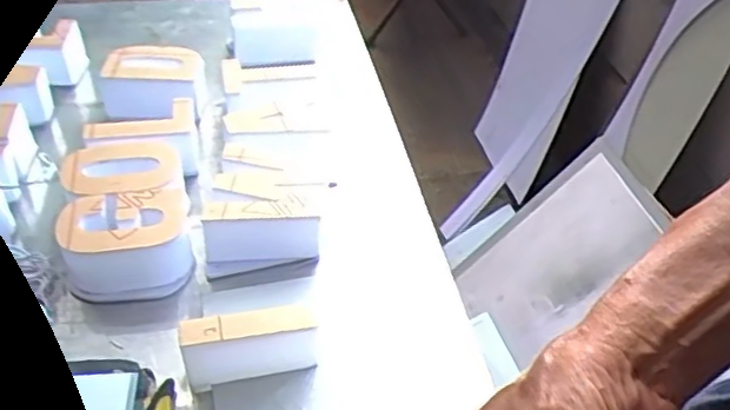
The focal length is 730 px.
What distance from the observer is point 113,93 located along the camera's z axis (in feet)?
2.10

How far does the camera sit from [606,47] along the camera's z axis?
1.46 metres

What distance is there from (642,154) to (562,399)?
110.0 cm

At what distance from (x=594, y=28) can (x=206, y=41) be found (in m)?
0.93

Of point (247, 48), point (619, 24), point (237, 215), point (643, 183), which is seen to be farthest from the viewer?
point (619, 24)

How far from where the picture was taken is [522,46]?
1.68 meters

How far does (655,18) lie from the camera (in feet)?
4.70

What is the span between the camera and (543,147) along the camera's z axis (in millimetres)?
1595

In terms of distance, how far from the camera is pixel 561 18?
1474 millimetres

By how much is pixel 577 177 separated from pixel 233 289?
0.99m

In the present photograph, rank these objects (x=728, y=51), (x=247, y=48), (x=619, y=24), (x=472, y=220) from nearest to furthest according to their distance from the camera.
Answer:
(x=247, y=48) → (x=728, y=51) → (x=619, y=24) → (x=472, y=220)

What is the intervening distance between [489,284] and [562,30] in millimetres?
525

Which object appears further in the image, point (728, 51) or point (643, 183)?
point (643, 183)

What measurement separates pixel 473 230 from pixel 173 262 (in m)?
1.12

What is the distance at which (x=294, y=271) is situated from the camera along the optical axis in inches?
21.15

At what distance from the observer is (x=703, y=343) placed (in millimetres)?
309

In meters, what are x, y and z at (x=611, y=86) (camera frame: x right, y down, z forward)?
(0.507, -0.243, 1.511)

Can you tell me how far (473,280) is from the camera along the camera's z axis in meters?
1.45

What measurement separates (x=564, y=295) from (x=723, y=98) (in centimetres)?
41.8

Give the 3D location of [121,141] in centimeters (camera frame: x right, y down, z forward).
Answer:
(-18.5, -4.8, 56.0)

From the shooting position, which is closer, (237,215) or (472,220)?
(237,215)

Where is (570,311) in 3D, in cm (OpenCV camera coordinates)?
(36.1, 18.7, 129.3)

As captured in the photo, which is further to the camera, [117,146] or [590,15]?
[590,15]
